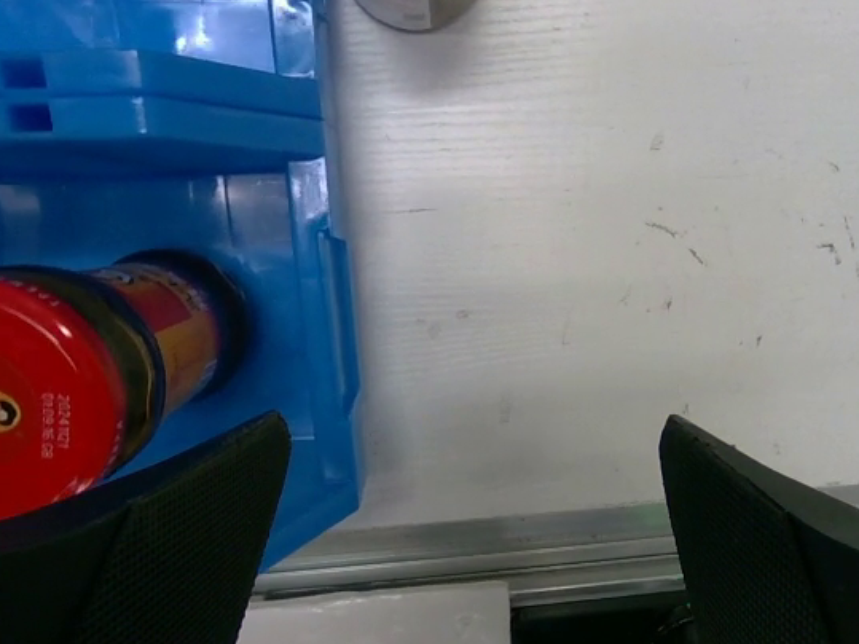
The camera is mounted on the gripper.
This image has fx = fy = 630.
end effector lateral offset to the metal rail near (x=627, y=526)	right: 74 mm
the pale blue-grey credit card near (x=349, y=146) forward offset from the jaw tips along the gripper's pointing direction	not found
